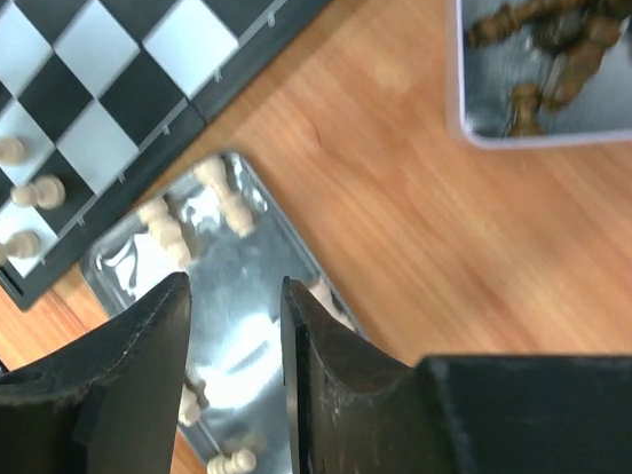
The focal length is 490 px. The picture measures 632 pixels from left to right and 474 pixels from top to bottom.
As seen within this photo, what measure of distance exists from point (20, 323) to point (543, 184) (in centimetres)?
30.8

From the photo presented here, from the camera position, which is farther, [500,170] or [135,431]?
[500,170]

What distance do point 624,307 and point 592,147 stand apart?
7.5 centimetres

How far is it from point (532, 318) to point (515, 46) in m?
0.127

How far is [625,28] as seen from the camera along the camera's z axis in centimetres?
22.2

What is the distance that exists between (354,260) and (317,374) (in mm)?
181

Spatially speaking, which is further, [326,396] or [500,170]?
[500,170]

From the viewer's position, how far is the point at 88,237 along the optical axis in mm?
253

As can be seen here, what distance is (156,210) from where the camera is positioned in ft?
0.825

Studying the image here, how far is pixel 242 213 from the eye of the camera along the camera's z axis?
247 mm

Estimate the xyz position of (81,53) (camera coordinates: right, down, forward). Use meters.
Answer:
(-0.120, -0.094, 0.236)

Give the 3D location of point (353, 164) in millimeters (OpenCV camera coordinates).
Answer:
(18, -36, 249)

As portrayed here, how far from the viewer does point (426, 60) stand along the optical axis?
0.236 m

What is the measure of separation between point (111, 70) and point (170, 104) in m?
0.036

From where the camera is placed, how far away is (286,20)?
8.70 inches

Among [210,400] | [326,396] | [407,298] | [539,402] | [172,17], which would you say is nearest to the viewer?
[539,402]

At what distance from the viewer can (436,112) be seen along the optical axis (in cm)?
23.9

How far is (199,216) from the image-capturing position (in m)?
0.261

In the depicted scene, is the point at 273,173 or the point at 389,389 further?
the point at 273,173

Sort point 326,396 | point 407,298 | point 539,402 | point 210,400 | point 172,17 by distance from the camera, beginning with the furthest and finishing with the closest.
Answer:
1. point 210,400
2. point 407,298
3. point 172,17
4. point 326,396
5. point 539,402

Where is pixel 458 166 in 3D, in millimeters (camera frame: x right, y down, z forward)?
(66, -34, 243)

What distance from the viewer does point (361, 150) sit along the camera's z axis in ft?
0.811

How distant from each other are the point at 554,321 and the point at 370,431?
0.228 m
